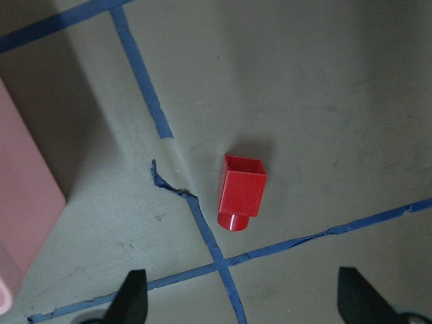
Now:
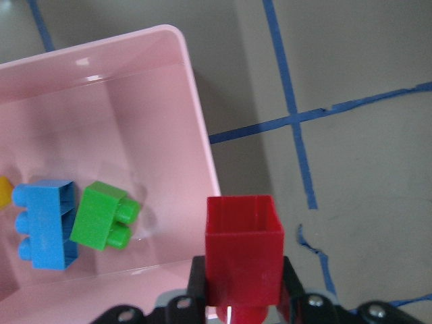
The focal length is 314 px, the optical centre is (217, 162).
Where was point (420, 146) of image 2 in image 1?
[308, 28]
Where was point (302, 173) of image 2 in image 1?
[141, 86]
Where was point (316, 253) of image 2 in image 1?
[183, 195]
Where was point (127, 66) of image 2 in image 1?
out of view
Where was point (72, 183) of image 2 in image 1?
out of view
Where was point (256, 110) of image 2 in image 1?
out of view
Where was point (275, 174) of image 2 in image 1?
[102, 93]
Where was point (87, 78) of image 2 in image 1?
out of view
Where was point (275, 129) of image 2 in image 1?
[85, 22]
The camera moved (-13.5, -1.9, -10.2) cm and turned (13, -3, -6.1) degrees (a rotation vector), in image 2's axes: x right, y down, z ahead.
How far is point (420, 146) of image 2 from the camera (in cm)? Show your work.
Match in image 1: (308, 28)
Lens distortion: small
Corrected for the turn = (308, 28) rotated by (-13, 3, 6.1) degrees = (329, 115)
Disparity in x = 329 - 420 = -91 px
Pixels from centre = 329 - 217 = 112 px
Depth = (focal length * move right - pixels from centre * move ahead) / disparity = (314 * (-13.5) - 112 * (-10.2)) / (-91) = (-4239 - (-1142.4)) / (-91) = -3096.6 / (-91) = 34.0 cm
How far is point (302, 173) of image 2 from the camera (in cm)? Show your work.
Match in image 1: (141, 86)
Lens distortion: small
Corrected for the turn = (141, 86) rotated by (-13, 3, 6.1) degrees = (165, 153)
Disparity in x = 165 - 302 = -137 px
Pixels from centre = 165 - 217 = -52 px
Depth = (focal length * move right - pixels from centre * move ahead) / disparity = (314 * (-13.5) - (-52) * (-10.2)) / (-137) = (-4239 - 530.4) / (-137) = -4769.4 / (-137) = 34.8 cm
